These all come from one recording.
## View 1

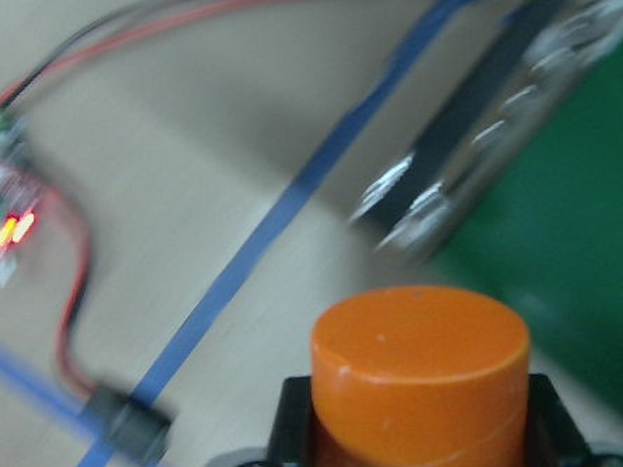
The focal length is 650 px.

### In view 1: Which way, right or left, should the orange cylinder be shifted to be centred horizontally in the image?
left

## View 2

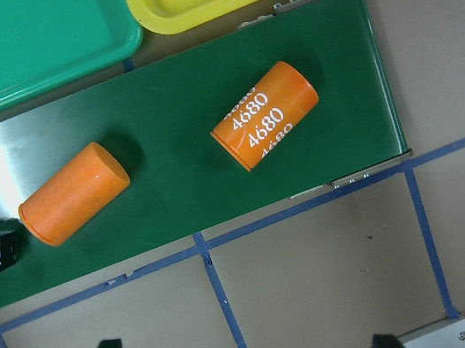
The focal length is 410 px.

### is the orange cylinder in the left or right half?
left

